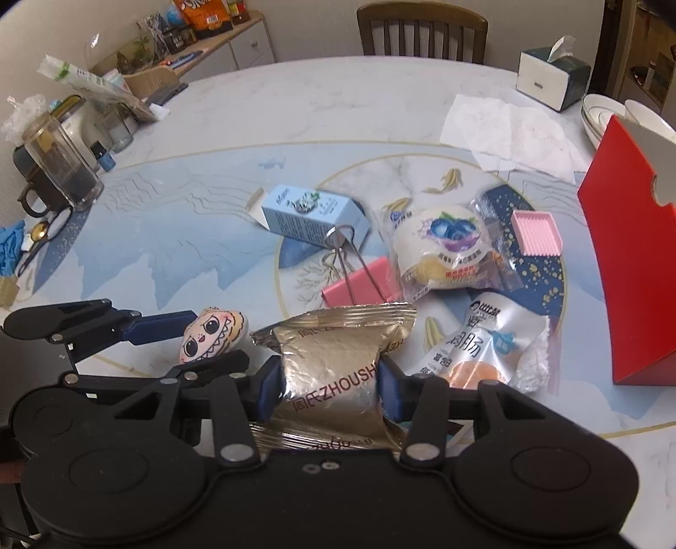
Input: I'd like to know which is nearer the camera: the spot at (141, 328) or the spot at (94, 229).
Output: The spot at (141, 328)
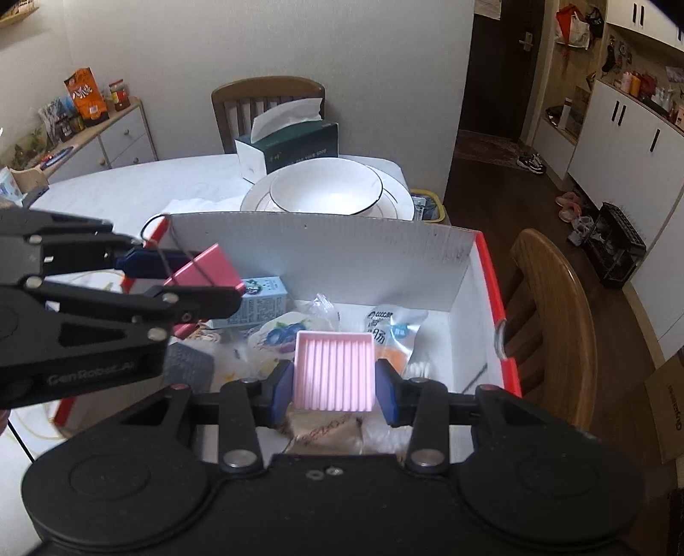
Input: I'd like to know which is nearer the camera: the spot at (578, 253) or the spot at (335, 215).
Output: The spot at (335, 215)
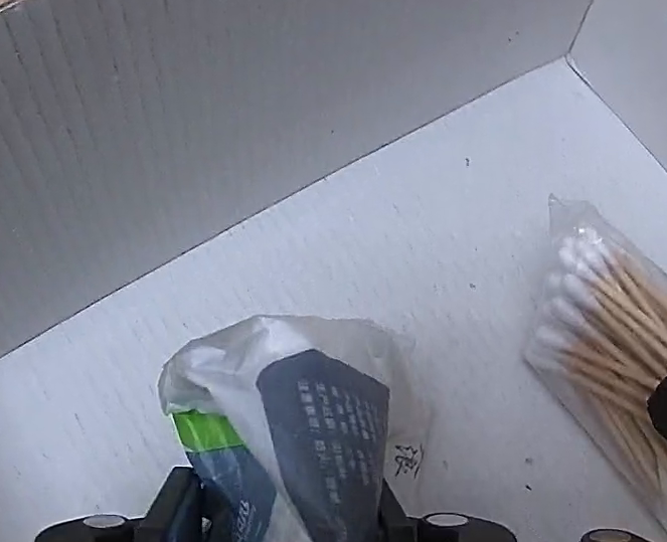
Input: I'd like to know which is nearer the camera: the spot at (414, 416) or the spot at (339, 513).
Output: The spot at (339, 513)
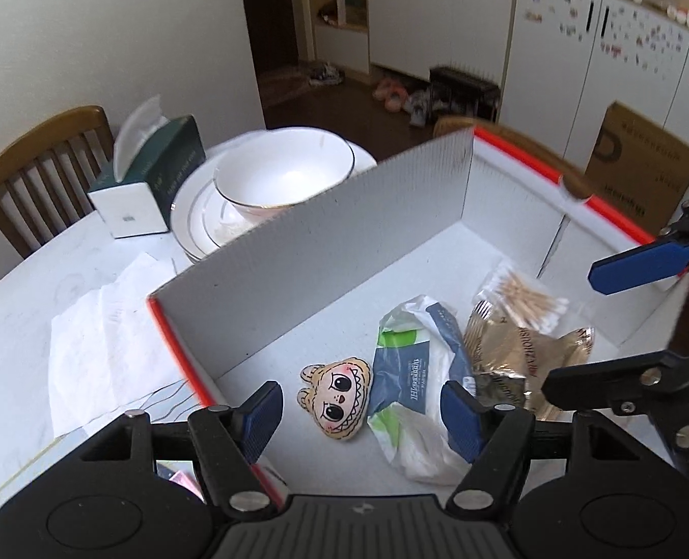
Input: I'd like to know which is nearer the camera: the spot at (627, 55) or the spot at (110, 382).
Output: The spot at (110, 382)
